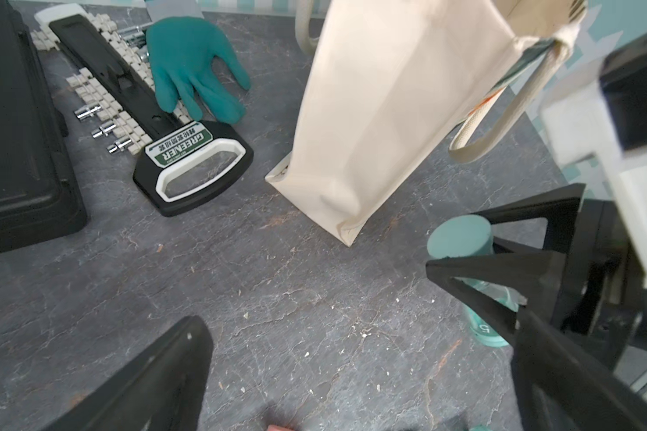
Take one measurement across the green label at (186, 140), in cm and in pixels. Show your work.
Physical size ≈ 6.8 cm
Endpoints: (152, 159), (207, 129)
Apparent size = √((207 - 152)² + (159 - 129)²) = 63 px
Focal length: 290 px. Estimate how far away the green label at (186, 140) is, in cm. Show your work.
Distance = focal length × physical size / apparent size = 290 × 6.8 / 63 = 31.3 cm
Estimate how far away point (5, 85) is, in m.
0.261
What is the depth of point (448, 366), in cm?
37.2
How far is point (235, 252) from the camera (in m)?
0.345
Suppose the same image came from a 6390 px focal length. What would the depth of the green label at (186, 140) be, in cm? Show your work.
Distance = focal length × physical size / apparent size = 6390 × 6.8 / 63 = 689.7 cm
